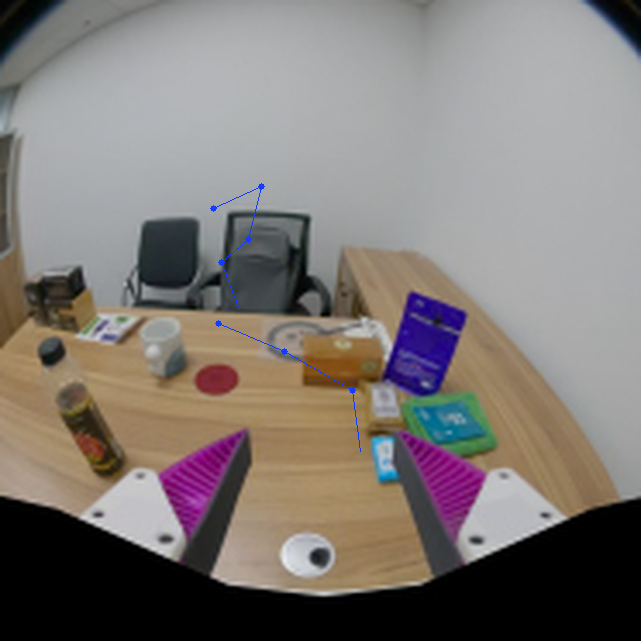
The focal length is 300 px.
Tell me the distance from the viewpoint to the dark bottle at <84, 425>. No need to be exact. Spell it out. Twenty-eight centimetres
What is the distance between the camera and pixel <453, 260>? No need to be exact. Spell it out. One hundred twenty-seven centimetres
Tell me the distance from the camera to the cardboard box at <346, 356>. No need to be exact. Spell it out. Fifty-six centimetres
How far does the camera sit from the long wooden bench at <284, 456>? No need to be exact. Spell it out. Forty-three centimetres
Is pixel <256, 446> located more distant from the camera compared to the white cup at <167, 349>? No
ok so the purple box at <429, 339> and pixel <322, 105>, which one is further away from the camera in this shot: Pixel <322, 105>
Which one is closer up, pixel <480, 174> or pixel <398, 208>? Pixel <480, 174>
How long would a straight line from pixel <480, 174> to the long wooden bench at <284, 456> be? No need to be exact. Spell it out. One hundred twenty-one centimetres
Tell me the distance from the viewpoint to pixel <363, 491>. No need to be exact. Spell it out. Thirty-nine centimetres
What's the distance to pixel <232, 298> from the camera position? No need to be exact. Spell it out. One hundred thirty-four centimetres
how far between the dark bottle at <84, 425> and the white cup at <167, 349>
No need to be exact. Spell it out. Twenty-five centimetres
